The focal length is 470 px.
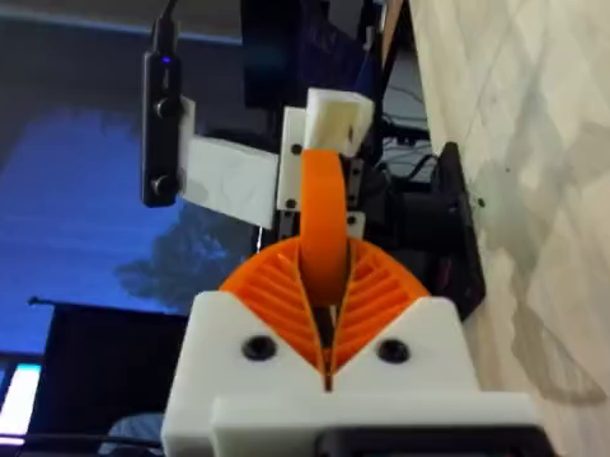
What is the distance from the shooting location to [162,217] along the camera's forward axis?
2.70 m

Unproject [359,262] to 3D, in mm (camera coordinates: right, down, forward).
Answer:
(18, 11, 158)

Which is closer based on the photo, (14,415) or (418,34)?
(418,34)

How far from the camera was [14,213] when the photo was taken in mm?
2624

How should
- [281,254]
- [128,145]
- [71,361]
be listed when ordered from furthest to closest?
[128,145], [71,361], [281,254]

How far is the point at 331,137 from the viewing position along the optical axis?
0.29m

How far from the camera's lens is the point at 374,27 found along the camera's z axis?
5.133 feet

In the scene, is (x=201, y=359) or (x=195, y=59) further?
(x=195, y=59)

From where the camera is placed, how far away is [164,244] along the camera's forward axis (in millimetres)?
2626

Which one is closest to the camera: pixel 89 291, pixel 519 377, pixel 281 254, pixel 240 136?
pixel 281 254

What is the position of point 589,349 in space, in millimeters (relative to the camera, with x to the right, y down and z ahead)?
(174, 75, 282)

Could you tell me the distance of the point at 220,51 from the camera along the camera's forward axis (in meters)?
3.36

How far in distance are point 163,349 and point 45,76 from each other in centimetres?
245.3

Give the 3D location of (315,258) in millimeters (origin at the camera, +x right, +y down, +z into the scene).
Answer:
(4, 10, 163)

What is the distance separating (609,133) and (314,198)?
219 mm

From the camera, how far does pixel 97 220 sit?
2654mm

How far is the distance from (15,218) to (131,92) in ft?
3.62

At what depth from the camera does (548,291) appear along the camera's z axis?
331 millimetres

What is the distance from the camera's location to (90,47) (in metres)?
3.30

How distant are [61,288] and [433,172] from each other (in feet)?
7.84

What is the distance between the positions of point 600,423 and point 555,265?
103 mm

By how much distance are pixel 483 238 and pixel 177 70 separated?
313mm

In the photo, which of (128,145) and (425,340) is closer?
(425,340)
